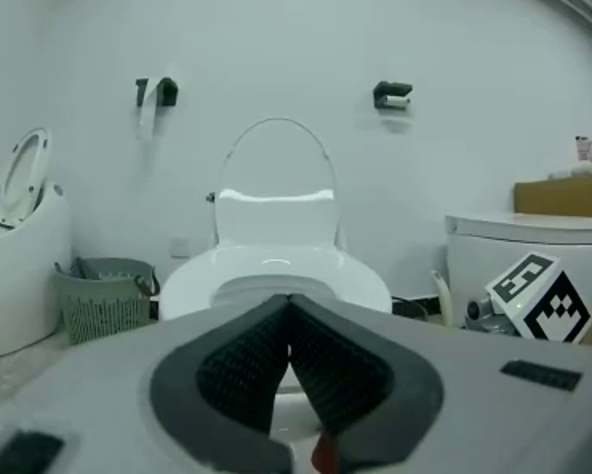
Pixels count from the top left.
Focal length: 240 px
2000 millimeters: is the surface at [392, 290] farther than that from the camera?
No.
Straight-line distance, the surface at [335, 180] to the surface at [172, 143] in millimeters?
775
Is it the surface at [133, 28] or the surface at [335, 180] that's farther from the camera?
surface at [133, 28]
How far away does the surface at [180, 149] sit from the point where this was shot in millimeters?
970
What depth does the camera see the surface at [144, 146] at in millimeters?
952
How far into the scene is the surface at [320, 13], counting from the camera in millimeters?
920
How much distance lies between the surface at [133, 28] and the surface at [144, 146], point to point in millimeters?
741
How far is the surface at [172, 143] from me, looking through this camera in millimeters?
963
